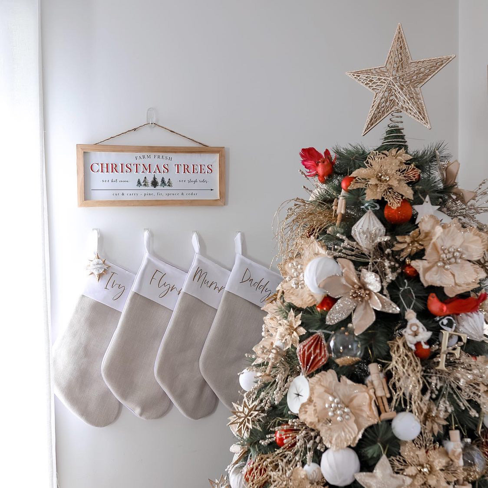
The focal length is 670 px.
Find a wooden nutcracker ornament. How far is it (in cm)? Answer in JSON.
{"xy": [380, 391], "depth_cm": 122.3}
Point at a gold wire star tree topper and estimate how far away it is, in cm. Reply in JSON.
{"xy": [398, 83], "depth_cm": 142.6}
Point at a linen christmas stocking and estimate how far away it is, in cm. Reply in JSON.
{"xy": [90, 343], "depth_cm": 179.4}
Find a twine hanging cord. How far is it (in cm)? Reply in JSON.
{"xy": [157, 126], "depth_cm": 181.9}
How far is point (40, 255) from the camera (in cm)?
166.0
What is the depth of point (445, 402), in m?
1.226
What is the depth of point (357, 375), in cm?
130.3
